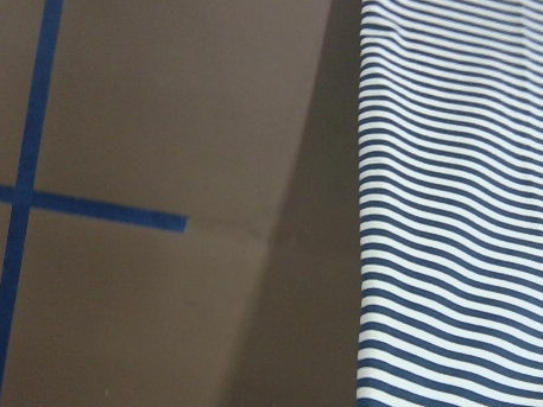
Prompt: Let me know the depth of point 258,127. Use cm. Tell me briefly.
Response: The distance from the camera to point 258,127 is 31.9 cm.

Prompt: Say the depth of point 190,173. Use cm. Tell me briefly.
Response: Point 190,173 sits 32.2 cm from the camera.

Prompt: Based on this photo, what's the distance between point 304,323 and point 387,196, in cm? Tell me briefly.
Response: The 3D distance between point 304,323 and point 387,196 comes to 10.2 cm.

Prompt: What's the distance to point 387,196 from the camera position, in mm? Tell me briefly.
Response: Point 387,196 appears at a camera distance of 255 mm.

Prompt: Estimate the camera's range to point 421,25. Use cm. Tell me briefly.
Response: Point 421,25 appears at a camera distance of 31.3 cm.

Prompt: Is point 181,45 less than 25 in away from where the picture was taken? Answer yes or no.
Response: yes

